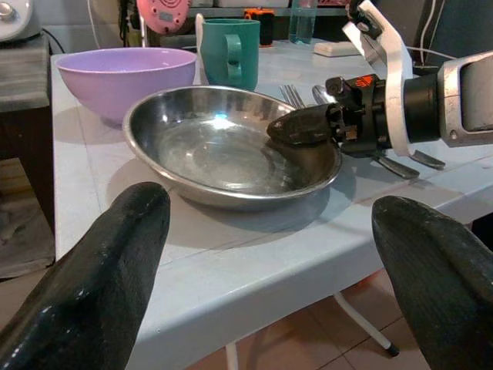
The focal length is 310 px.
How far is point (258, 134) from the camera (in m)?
0.299
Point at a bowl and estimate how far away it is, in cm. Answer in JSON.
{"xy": [108, 79], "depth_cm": 28.0}
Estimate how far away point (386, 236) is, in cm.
9.1
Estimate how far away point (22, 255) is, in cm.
80.0
